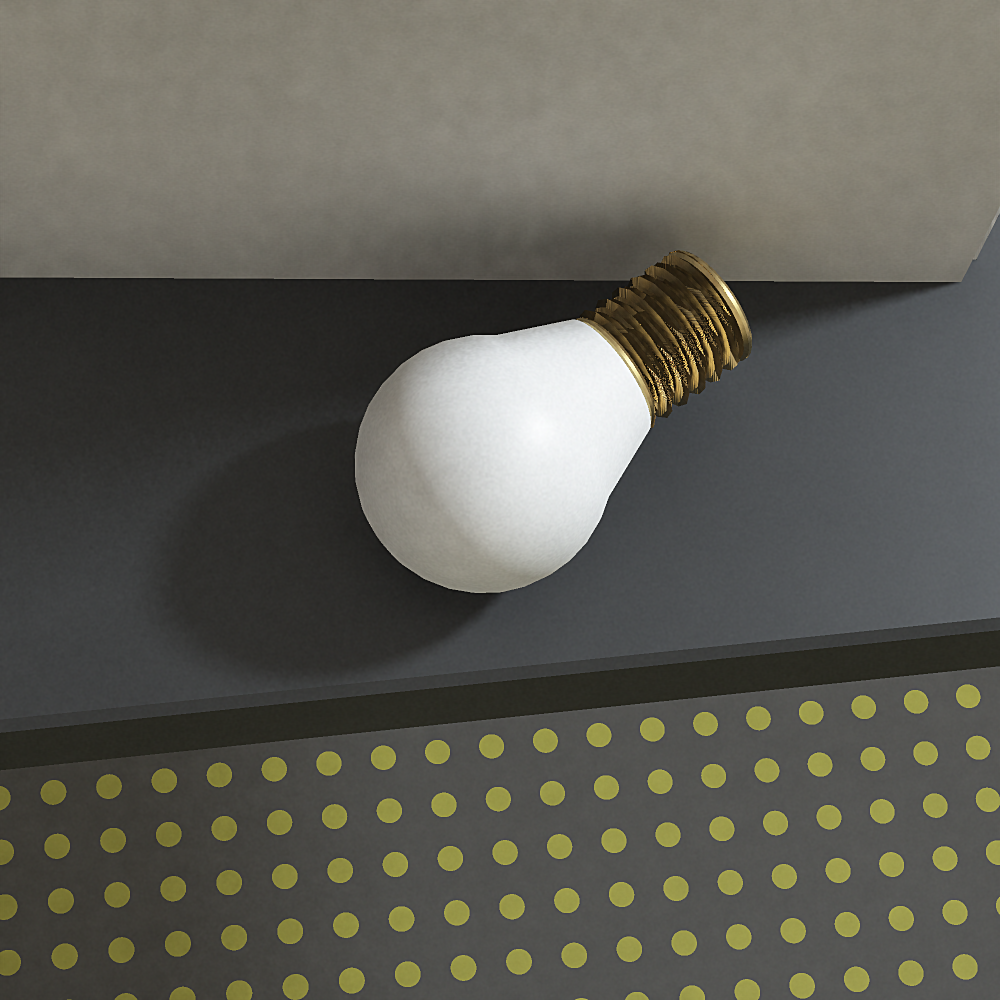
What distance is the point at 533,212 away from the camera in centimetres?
51.6

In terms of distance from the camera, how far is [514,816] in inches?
54.91

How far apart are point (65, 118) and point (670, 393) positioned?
0.123 metres

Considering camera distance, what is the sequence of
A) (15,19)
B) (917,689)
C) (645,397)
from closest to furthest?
(15,19), (645,397), (917,689)

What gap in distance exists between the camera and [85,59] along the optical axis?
0.458 m

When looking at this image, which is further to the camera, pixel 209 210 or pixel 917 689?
pixel 917 689

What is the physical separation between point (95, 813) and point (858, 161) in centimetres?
95.2

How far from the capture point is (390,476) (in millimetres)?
486

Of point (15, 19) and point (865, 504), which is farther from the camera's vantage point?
point (865, 504)

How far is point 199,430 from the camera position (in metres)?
0.528

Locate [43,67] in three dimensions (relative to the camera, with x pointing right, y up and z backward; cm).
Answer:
(-7.8, 7.4, -46.0)

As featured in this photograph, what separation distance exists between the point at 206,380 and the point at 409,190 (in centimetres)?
6.0

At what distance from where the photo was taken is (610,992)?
53.75 inches

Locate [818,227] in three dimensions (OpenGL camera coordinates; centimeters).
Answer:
(6.2, 5.3, -52.4)

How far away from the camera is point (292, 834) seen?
1.385m

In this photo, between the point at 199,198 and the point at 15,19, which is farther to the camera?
the point at 199,198

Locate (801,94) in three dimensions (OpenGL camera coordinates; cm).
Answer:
(5.3, 7.2, -47.5)

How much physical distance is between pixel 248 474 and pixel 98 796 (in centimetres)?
88.9

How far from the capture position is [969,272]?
550 millimetres

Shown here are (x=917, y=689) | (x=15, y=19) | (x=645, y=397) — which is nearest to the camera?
(x=15, y=19)

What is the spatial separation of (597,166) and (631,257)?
0.040 m

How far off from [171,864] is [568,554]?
0.915m

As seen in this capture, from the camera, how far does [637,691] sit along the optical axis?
0.534 m
